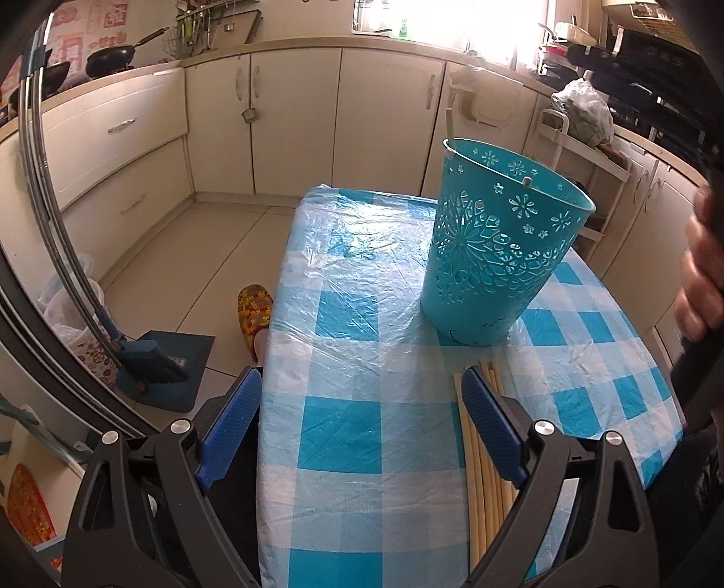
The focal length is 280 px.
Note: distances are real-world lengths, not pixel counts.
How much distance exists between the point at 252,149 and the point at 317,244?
97.8 centimetres

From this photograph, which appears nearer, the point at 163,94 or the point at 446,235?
the point at 446,235

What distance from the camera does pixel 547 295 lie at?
12.14 inches

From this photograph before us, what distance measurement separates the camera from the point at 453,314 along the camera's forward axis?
0.747 ft

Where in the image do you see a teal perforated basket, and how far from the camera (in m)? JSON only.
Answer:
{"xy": [502, 244], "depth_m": 0.163}

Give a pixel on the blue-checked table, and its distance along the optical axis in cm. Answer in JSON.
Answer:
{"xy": [343, 443], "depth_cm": 16.8}

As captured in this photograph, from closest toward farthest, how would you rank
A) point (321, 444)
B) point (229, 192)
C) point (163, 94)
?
point (321, 444) → point (163, 94) → point (229, 192)

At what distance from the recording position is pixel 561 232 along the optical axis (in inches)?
5.61

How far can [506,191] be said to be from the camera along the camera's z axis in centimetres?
14.0

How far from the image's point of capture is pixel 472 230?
0.174 meters

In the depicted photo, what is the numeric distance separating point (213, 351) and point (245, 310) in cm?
16.5

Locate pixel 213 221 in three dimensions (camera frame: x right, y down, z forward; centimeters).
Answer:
(-67.1, -33.0, 112.1)

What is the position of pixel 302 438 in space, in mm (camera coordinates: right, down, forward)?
(-39, 98, 168)

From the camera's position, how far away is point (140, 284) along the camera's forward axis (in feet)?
2.663

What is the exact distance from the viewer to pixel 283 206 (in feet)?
4.000

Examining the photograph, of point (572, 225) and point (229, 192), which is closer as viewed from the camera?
point (572, 225)

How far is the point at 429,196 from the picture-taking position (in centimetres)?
107.2

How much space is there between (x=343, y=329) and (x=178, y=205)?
4.294ft

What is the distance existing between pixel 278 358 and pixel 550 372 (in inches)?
10.12

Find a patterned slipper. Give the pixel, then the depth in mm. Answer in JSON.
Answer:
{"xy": [254, 313], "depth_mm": 637}
